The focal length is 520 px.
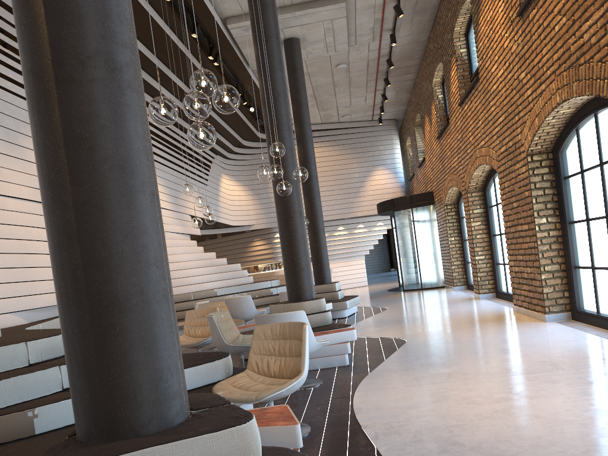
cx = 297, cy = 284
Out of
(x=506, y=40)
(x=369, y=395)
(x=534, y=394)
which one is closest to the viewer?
(x=534, y=394)

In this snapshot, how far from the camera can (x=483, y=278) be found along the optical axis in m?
10.6

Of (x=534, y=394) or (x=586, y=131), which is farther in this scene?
(x=586, y=131)

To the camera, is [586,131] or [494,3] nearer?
[586,131]

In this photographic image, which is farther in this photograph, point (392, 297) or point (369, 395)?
point (392, 297)

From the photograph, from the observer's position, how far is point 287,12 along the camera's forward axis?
1005 centimetres

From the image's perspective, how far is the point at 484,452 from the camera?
9.62ft

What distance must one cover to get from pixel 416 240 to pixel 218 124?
21.9 feet

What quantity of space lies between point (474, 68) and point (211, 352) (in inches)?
328

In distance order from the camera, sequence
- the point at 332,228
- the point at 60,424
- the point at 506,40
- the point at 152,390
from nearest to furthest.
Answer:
1. the point at 152,390
2. the point at 60,424
3. the point at 506,40
4. the point at 332,228

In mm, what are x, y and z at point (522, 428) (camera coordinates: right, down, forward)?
(1380, 882, 3213)

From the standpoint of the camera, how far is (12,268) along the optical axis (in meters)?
6.61

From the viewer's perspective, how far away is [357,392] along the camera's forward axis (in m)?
4.62

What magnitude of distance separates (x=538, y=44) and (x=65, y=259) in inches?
243

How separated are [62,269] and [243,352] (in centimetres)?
440

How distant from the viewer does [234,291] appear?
1229 centimetres

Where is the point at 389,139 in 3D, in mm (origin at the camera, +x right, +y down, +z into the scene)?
(3405, -5402, 19529)

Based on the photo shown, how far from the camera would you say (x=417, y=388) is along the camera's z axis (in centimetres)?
447

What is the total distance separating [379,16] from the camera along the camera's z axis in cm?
1099

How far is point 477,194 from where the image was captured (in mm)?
10575

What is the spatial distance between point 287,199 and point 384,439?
4.18 m

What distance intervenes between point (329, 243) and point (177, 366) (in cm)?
1881

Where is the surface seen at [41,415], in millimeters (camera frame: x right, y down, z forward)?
(-1540, 786, 3148)
